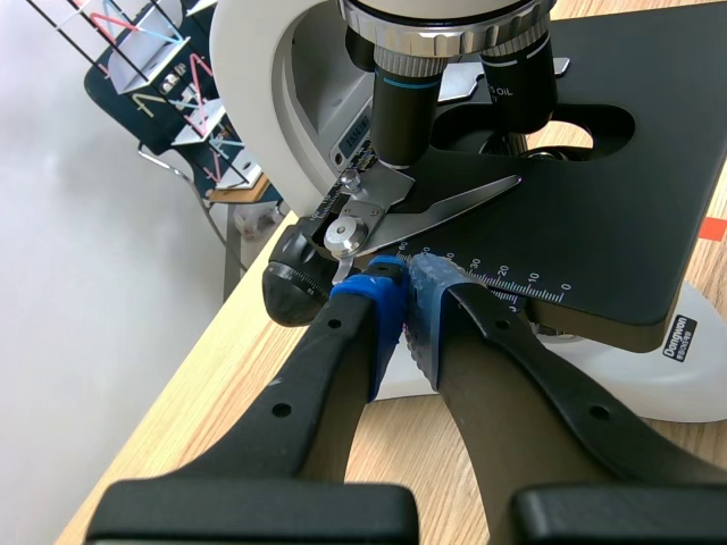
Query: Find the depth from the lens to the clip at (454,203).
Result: 0.160 m
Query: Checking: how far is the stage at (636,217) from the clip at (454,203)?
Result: 0.057 m
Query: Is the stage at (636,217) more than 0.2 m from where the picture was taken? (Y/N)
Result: N
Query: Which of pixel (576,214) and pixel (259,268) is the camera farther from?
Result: pixel (259,268)
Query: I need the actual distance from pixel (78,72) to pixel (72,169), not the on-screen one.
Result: 0.255 m
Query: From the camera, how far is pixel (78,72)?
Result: 1.143 m
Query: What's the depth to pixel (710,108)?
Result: 0.139 m
